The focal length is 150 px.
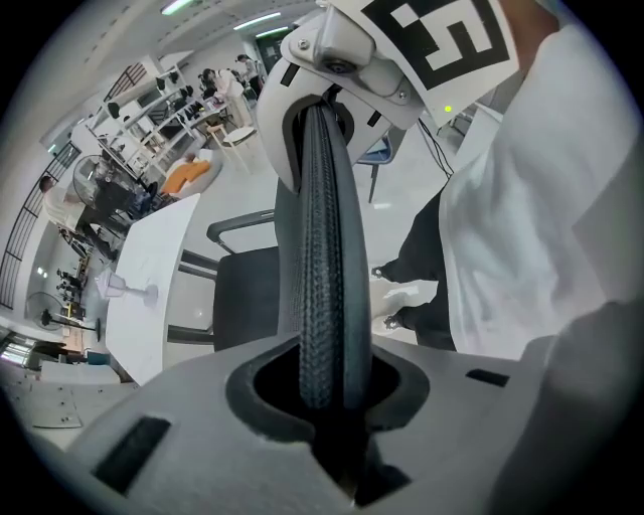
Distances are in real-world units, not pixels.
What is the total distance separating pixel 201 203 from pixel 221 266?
1.63 metres

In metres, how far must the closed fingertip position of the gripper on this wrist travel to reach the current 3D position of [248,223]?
0.51

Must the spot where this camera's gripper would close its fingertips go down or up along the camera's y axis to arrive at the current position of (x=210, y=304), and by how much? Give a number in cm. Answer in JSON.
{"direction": "down", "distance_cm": 33.4}

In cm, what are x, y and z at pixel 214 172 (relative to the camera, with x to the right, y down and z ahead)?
(-150.2, -120.7, 175.0)

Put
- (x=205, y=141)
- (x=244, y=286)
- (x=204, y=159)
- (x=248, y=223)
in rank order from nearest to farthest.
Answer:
1. (x=248, y=223)
2. (x=244, y=286)
3. (x=204, y=159)
4. (x=205, y=141)

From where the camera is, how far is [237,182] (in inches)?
65.81

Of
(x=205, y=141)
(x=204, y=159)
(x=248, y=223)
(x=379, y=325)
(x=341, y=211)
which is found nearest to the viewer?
(x=341, y=211)

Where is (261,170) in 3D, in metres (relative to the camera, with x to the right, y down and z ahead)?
(-0.742, -1.087, 1.690)

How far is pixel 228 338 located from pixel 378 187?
1.56 m

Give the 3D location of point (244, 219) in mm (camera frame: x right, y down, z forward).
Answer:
(-273, -134, 505)

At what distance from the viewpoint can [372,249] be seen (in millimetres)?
1092

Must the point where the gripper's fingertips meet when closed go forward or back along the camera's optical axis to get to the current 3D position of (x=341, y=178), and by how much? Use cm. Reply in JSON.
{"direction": "back", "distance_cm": 3.1}

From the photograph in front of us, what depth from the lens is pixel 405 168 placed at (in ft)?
4.41

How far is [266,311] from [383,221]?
1063mm

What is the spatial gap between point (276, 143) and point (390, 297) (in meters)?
1.05

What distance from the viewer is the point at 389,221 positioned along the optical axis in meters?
1.15

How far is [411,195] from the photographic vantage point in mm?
1215

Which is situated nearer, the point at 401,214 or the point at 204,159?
the point at 401,214

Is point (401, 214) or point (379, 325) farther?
point (401, 214)

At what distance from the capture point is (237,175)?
173.0 cm

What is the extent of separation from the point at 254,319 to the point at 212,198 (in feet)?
6.00

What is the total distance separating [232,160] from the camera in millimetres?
1907

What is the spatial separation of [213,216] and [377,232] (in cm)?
173.3

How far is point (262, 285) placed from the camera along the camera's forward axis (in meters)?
0.62

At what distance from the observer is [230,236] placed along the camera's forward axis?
134.3 cm

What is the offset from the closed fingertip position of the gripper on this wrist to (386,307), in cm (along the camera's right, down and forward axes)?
(42.9, 27.8, 81.7)
